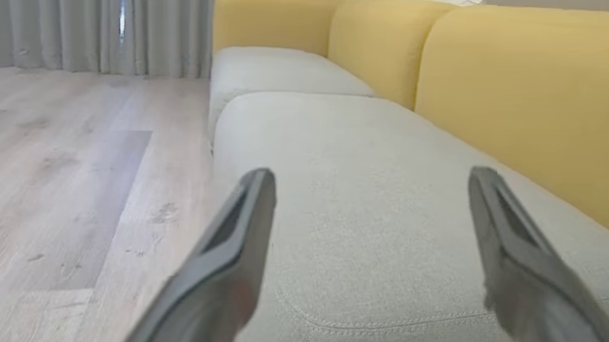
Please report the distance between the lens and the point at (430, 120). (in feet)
Approximately 4.8 ft.
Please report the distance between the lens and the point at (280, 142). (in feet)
Approximately 3.2 ft.
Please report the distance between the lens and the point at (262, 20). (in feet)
Approximately 8.5 ft.
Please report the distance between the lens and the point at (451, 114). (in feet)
Approximately 4.3 ft.
